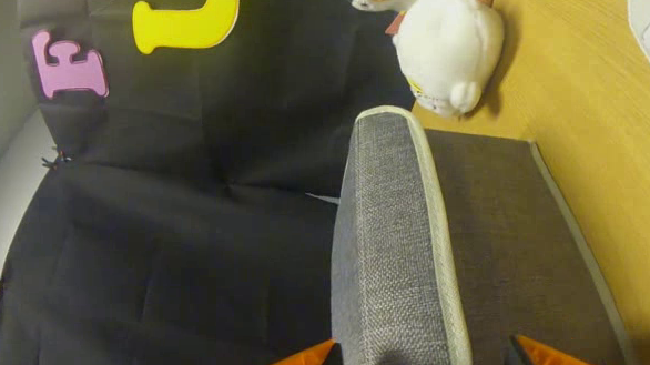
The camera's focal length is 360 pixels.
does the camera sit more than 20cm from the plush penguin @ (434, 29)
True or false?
true

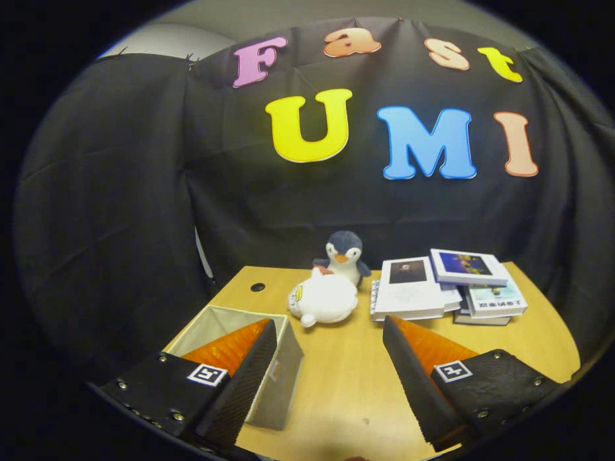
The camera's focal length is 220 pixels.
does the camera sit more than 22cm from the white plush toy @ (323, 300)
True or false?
true

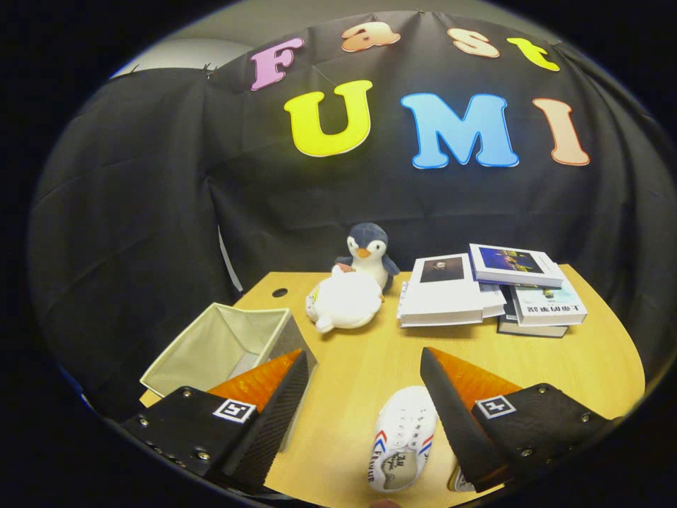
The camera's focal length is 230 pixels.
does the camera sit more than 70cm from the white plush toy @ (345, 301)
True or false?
false

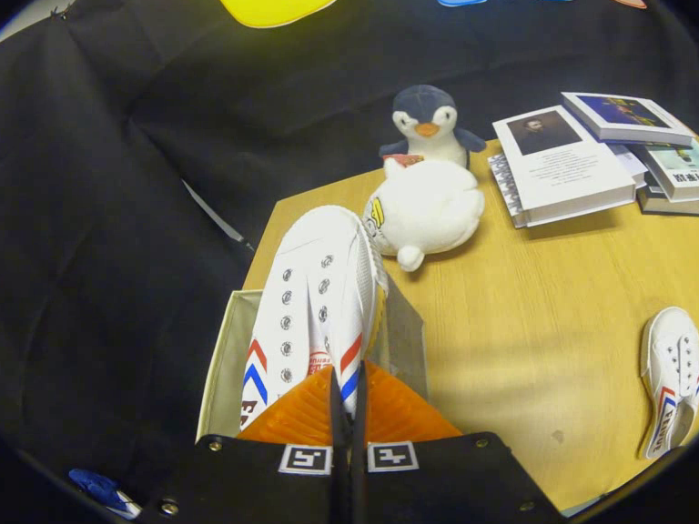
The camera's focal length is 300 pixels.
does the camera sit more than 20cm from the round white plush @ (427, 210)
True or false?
true

